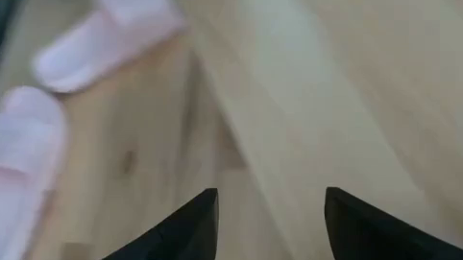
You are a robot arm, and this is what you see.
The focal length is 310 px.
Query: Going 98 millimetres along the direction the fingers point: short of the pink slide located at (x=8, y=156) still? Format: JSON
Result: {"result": true}
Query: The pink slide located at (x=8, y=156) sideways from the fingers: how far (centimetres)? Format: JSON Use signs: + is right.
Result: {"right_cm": -28.7}
